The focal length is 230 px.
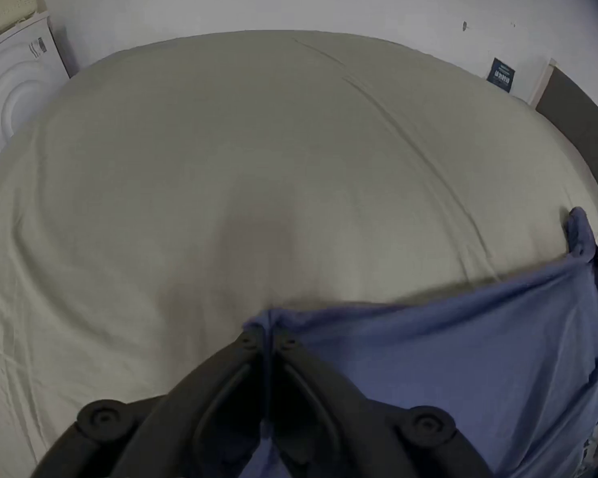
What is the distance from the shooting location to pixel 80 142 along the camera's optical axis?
7.20 inches

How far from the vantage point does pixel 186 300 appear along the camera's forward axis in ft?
0.386

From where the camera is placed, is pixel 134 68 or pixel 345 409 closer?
pixel 345 409

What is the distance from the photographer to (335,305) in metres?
0.128

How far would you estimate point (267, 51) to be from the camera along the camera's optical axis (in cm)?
34.2

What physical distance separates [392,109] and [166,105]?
0.925ft

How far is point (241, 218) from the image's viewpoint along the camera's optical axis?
147 millimetres

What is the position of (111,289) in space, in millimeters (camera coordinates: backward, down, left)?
(-113, 34, 121)

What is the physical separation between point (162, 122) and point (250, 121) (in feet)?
0.335

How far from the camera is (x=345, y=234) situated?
0.489 feet

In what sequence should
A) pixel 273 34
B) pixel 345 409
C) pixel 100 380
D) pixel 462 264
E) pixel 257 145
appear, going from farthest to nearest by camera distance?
pixel 273 34 → pixel 257 145 → pixel 462 264 → pixel 100 380 → pixel 345 409

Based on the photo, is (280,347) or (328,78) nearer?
(280,347)

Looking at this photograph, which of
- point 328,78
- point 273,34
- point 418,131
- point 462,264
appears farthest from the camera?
point 273,34

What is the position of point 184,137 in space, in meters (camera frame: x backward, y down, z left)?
(-0.187, -0.099, 0.108)

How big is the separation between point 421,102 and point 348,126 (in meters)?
0.172

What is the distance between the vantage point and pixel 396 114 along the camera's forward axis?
9.35 inches

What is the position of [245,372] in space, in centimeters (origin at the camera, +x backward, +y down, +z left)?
(-7.5, 5.0, 1.9)

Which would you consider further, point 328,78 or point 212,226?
point 328,78

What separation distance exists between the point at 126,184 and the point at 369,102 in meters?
0.283

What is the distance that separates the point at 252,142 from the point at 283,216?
3.24 inches

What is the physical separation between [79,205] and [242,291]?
0.174m

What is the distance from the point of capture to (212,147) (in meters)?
0.180

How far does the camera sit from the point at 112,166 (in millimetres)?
163
